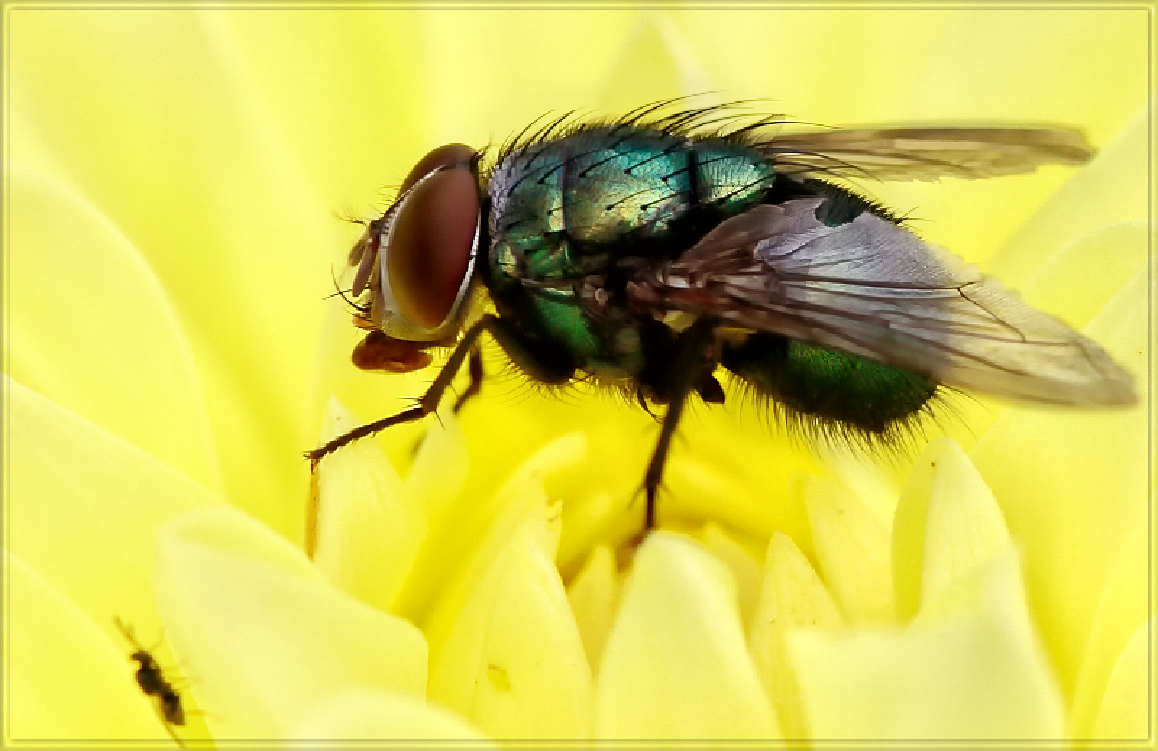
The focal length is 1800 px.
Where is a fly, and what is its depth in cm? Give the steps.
Pixel: (712, 271)
Edge pixels: (353, 253), (1129, 375)
Size in the image = sqrt((1129 - 353)^2 + (375 - 253)^2) = 786 px
True size ≈ 1.0 cm
Distance = focal length * true size / size in the image = 1800 * 1.0 / 786 = 2.3 cm
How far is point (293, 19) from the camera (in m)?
0.028
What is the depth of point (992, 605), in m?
0.017
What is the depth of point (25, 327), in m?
0.024
